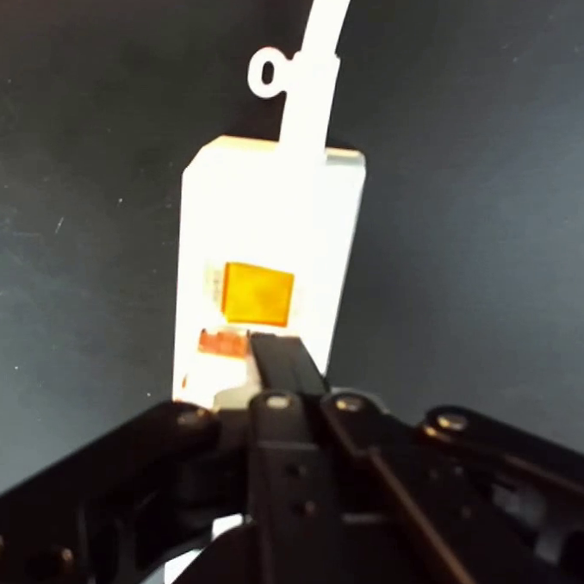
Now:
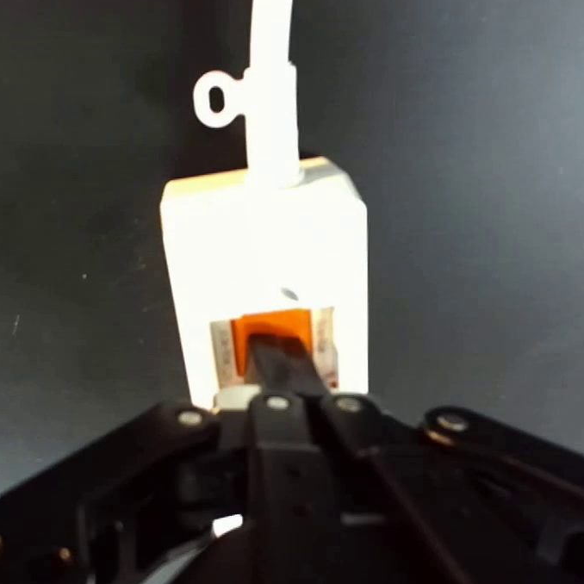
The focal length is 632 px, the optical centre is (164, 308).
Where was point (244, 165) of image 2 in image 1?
[275, 138]
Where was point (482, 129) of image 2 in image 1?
[495, 163]
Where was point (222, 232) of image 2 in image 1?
[219, 187]
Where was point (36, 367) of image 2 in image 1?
[67, 267]
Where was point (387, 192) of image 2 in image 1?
[393, 199]
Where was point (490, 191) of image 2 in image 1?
[492, 225]
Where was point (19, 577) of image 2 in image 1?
on the gripper
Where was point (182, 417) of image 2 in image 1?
on the gripper
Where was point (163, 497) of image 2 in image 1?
on the gripper
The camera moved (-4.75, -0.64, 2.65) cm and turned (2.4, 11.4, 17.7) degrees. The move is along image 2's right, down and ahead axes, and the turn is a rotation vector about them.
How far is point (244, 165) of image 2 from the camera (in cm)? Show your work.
In image 1: (275, 138)
Lens distortion: small
Without the rotation = (275, 138) rotated by (-2.4, -11.4, -17.7) degrees = (98, 161)
Shift in x = 98 − 244 = -146 px
Pixels from centre = 98 − 164 = -66 px
Depth = (focal length × move right − pixels from centre × move ahead) / shift = (632 × (-4.75) − (-66) × 2.65) / (-146) = (-3002 − (-174.9)) / (-146) = -2827.1 / (-146) = 19.4 cm
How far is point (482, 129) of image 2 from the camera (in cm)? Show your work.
In image 1: (495, 163)
Lens distortion: small
Without the rotation = (495, 163) rotated by (-2.4, -11.4, -17.7) degrees = (298, 132)
Shift in x = 298 − 482 = -184 px
Pixels from centre = 298 − 164 = 134 px
Depth = (focal length × move right − pixels from centre × move ahead) / shift = (632 × (-4.75) − 134 × 2.65) / (-184) = (-3002 − 355.1) / (-184) = -3357.1 / (-184) = 18.2 cm
